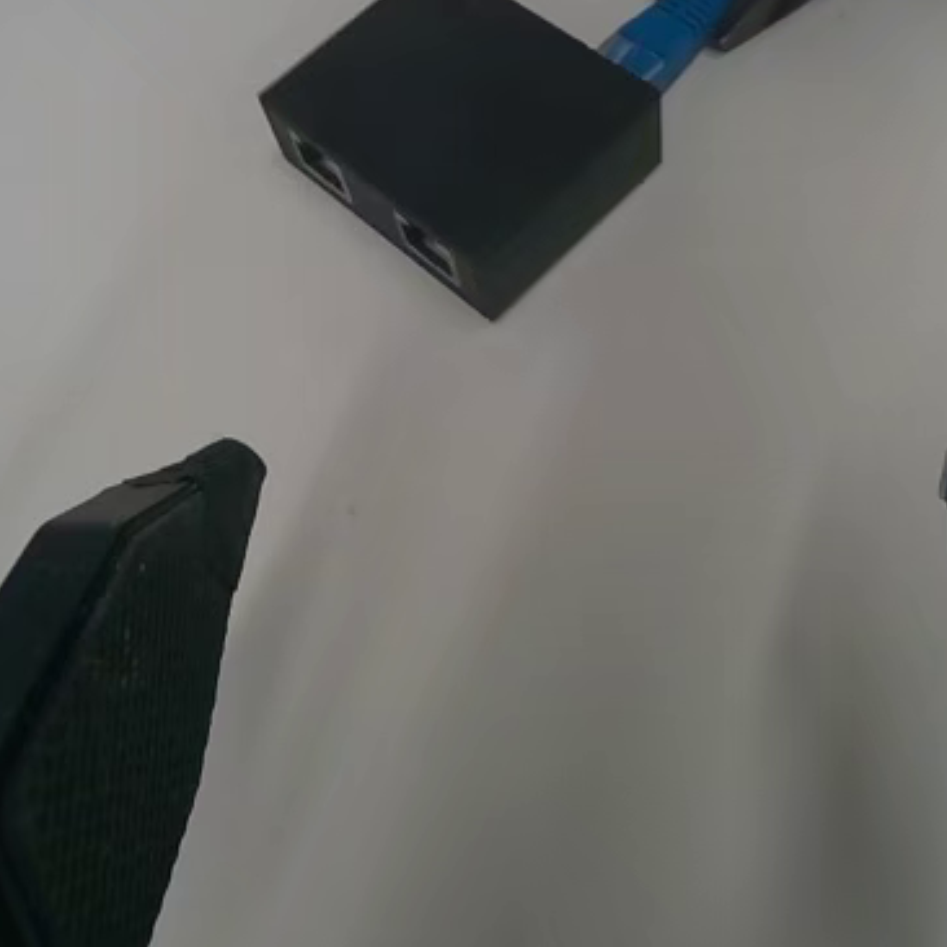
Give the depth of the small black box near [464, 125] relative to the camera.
Roughly 6.8in
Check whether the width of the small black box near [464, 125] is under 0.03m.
No
